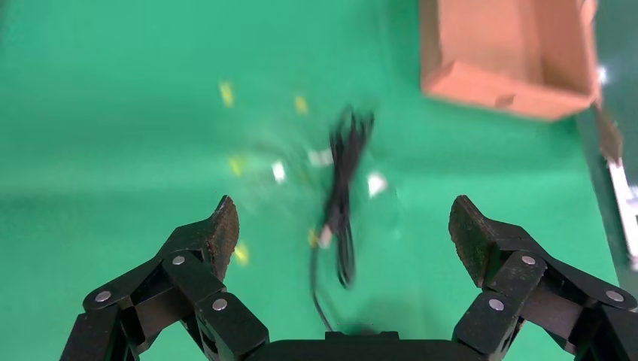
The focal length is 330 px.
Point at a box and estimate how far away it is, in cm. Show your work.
Position in the image: (511, 53)
Opposite edges: (420, 60), (596, 60)
Apparent size = 596 - 420 = 176 px
Actual size ≈ 19.8 cm
Distance = focal length · actual size / apparent size = 330 · 19.8 / 176 = 37.1 cm
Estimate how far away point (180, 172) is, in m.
0.268
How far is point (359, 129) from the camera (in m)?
0.318
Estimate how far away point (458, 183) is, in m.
0.333
